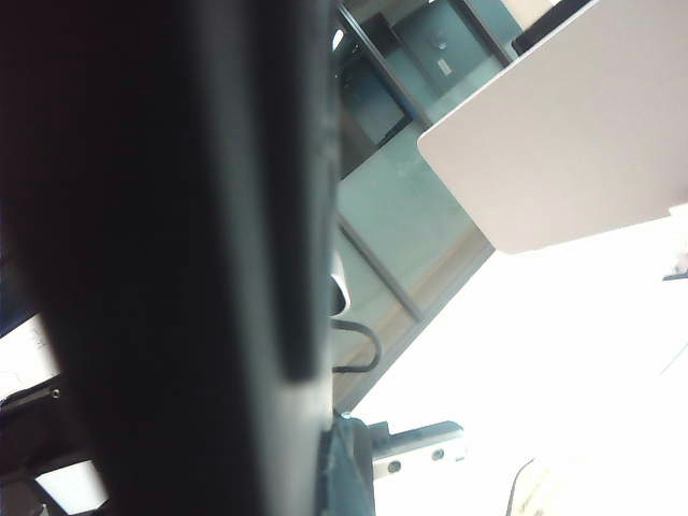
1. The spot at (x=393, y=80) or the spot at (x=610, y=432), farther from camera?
the spot at (x=393, y=80)
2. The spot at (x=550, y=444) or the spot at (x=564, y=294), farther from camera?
the spot at (x=564, y=294)
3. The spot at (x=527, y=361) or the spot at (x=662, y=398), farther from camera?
the spot at (x=527, y=361)
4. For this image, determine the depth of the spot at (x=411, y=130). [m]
3.623 m
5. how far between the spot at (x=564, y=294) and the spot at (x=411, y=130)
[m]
3.039 m
